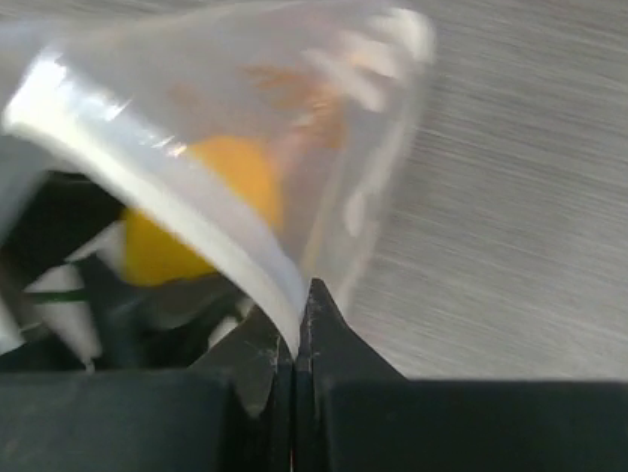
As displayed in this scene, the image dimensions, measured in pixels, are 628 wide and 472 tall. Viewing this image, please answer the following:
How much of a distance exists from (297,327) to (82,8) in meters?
0.394

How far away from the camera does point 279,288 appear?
11.8 cm

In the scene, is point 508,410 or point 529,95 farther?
point 529,95

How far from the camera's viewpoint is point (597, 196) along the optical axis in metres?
0.344

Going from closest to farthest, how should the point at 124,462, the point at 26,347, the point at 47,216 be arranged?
1. the point at 124,462
2. the point at 26,347
3. the point at 47,216

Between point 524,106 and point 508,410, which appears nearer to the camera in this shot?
point 508,410

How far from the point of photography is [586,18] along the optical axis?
1.131 ft

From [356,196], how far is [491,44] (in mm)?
125

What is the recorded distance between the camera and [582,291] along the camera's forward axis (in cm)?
34.6

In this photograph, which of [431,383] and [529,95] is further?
[529,95]

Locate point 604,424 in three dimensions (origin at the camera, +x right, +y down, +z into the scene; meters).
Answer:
(0.016, 0.010, 0.033)

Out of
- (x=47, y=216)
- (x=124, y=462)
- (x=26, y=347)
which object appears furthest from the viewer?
(x=47, y=216)

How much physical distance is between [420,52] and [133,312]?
0.268 metres

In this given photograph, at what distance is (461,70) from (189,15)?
0.181 metres

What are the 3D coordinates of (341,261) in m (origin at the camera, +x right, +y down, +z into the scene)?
(0.016, 0.015, 0.361)

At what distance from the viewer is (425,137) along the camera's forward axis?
0.365 m

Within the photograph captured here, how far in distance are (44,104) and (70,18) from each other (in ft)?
1.200

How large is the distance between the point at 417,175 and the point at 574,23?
12.8cm

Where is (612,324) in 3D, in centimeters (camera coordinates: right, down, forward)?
(17.3, 5.1, 34.3)

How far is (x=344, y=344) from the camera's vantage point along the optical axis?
97 millimetres

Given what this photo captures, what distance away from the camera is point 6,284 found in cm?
14.4

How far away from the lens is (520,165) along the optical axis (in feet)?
1.158

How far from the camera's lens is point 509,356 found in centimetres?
35.5
